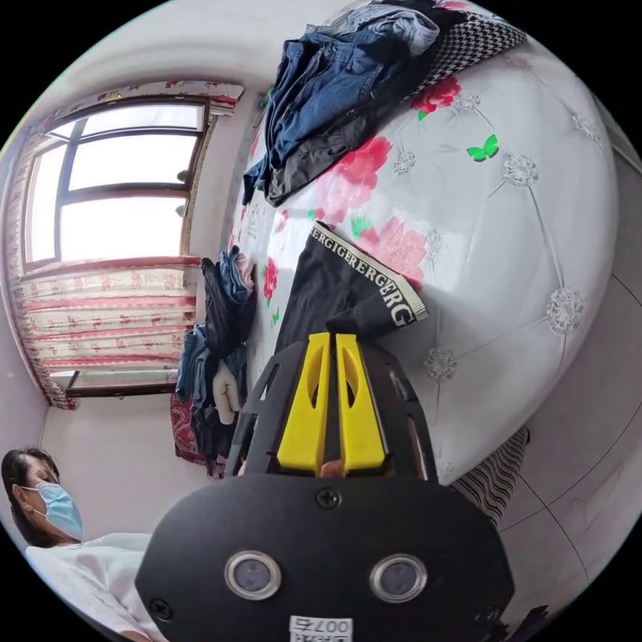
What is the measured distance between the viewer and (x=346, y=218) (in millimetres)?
349

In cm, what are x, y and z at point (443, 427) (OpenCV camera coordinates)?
(13.7, 11.4, 18.3)

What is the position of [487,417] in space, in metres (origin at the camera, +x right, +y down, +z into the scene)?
(0.163, 0.090, 0.145)

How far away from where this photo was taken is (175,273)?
1.819 meters

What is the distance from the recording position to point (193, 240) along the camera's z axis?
175.8 centimetres

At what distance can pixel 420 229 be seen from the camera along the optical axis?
0.224m

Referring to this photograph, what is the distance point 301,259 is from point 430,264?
27.6cm

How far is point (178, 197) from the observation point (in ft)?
5.592

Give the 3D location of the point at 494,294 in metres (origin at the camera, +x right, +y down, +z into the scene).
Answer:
(0.162, -0.029, 0.151)

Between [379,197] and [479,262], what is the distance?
0.185 meters

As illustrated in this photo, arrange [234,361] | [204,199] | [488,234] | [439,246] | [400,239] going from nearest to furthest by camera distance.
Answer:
[488,234] → [439,246] → [400,239] → [234,361] → [204,199]

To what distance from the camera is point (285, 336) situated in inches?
19.71

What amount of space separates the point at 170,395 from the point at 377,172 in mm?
2991

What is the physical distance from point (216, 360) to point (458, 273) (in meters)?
1.098

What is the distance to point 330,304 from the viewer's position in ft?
1.211

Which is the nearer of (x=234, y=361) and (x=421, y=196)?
(x=421, y=196)

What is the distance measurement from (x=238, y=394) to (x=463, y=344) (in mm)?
1141

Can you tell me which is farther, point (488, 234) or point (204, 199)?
point (204, 199)

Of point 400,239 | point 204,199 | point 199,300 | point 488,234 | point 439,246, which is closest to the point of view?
point 488,234

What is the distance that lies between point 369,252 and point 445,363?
0.192 m

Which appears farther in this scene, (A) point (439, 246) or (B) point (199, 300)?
(B) point (199, 300)

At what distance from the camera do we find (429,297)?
21.5 centimetres

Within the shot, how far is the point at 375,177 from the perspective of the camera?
0.284 m
